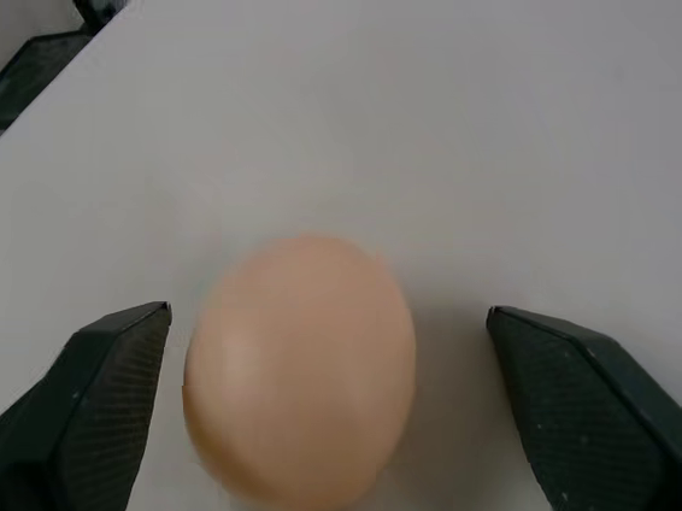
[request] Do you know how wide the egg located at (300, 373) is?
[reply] 4.2 cm.
